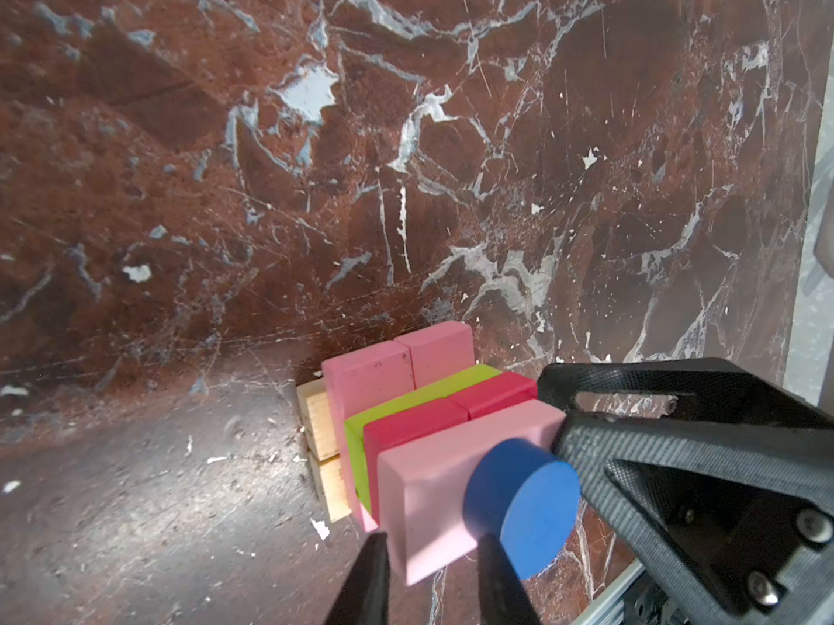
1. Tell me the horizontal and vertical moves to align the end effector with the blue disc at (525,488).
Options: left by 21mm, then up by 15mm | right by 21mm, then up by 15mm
right by 21mm, then up by 15mm
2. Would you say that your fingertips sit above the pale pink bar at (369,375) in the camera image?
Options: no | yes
no
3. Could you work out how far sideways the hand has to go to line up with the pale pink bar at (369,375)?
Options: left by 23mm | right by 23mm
left by 23mm
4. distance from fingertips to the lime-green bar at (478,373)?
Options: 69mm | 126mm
69mm
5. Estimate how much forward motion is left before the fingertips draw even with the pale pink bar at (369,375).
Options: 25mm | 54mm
54mm
